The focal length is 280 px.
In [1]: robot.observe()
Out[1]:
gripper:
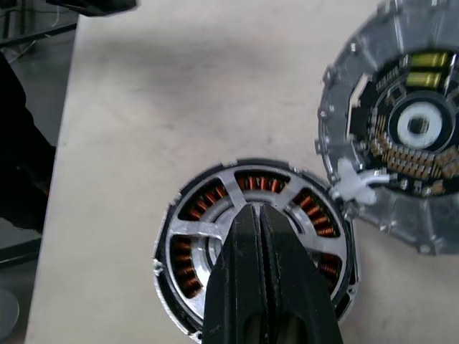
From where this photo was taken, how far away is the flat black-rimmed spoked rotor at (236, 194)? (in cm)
13.2 cm.
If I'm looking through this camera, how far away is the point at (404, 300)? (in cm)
12.3 cm.
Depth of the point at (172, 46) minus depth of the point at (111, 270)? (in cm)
13.0 cm.
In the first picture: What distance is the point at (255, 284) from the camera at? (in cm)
6.4 cm.
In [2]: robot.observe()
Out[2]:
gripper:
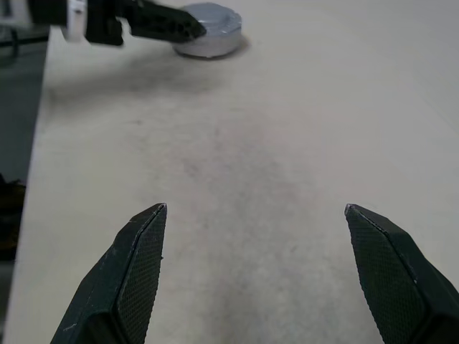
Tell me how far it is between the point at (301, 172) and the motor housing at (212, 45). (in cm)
19.7 cm.
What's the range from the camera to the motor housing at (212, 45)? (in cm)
32.8 cm.
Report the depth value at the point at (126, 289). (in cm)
6.5 cm.
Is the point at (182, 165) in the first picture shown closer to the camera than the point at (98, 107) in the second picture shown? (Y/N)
Y.
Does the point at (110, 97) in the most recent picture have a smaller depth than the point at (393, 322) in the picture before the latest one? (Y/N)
N.
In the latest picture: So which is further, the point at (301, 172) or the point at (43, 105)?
The point at (43, 105).
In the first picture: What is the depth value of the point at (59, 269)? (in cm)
14.7 cm.
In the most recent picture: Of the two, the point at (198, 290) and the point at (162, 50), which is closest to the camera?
The point at (198, 290).
